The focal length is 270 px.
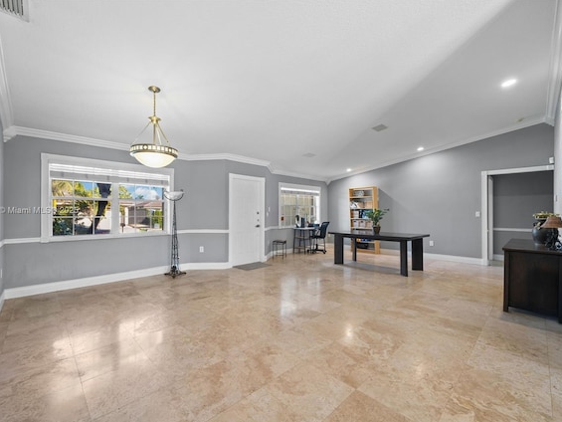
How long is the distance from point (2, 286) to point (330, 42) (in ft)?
16.8

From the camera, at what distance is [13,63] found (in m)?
2.51

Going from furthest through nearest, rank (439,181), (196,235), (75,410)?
(439,181)
(196,235)
(75,410)

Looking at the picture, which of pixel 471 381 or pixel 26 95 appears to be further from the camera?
pixel 26 95

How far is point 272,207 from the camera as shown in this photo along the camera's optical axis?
7.58 m

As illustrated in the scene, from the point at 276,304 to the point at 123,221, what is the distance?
3.22 meters

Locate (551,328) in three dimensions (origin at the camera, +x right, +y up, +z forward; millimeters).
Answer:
(2794, -1221, 2949)

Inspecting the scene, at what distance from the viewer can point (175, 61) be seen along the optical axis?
2.70 m

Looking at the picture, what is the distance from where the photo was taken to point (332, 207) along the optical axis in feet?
31.2

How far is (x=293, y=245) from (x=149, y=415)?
22.2ft

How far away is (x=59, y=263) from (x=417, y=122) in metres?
6.52

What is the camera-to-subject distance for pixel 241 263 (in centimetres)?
608

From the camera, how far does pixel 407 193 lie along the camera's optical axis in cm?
755

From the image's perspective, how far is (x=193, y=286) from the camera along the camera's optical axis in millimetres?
4390

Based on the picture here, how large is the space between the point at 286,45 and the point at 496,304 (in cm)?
409

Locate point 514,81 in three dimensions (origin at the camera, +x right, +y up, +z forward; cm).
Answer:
(323, 180, 393)

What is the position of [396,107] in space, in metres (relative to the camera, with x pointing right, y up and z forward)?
(1.85, 1.66, 4.48)

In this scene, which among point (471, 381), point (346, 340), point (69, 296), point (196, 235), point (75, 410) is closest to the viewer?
point (75, 410)

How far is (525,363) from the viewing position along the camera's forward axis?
7.44ft

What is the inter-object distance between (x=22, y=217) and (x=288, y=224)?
236 inches

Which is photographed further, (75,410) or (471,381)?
(471,381)

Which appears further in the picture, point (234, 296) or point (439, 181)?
point (439, 181)

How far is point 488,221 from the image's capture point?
6334mm
